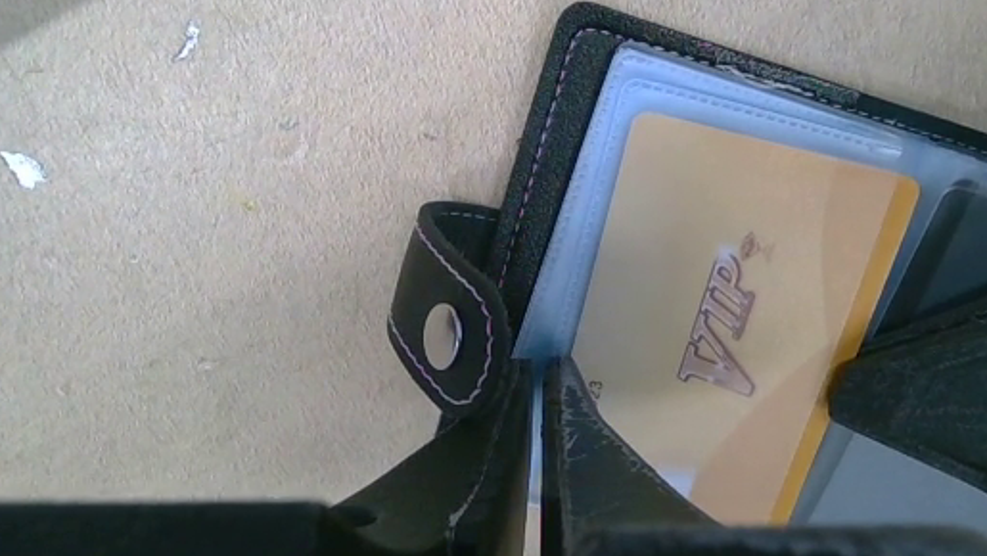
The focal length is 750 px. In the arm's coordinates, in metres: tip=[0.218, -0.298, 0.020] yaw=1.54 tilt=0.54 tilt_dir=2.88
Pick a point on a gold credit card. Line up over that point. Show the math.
Gold credit card: pixel (746, 259)
Spot straight below the gripper: (534, 356)
Error right in the picture ≈ 0.040 m
Error up in the picture ≈ 0.023 m
Picture right, in the arm's axes = (cos(yaw), sin(yaw)) = (cos(1.54), sin(1.54)) = (0.031, 1.000)
Picture up, in the arm's axes = (-sin(yaw), cos(yaw)) = (-1.000, 0.031)
Move = error right × picture right + error up × picture up = 0.040 × (0.031, 1.000) + 0.023 × (-1.000, 0.031) = (-0.022, 0.041) m
Target = tip + move = (0.218, -0.298) + (-0.022, 0.041) = (0.196, -0.257) m
Distance to move = √((-0.022)² + 0.041²) = 0.047 m
Lined up already (within 0.02 m)? 0.047 ≥ 0.02, so no
